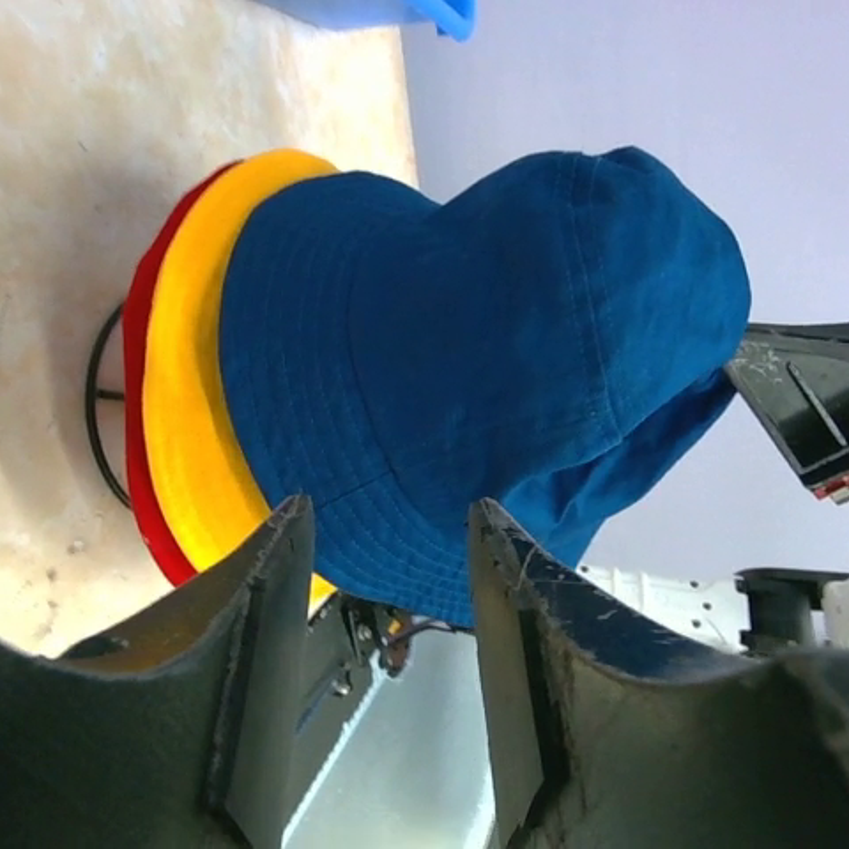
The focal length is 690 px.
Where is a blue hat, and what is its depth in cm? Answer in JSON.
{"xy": [517, 344], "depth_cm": 22.9}
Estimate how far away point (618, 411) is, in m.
0.227
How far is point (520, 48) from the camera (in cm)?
77.4
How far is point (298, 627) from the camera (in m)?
0.131
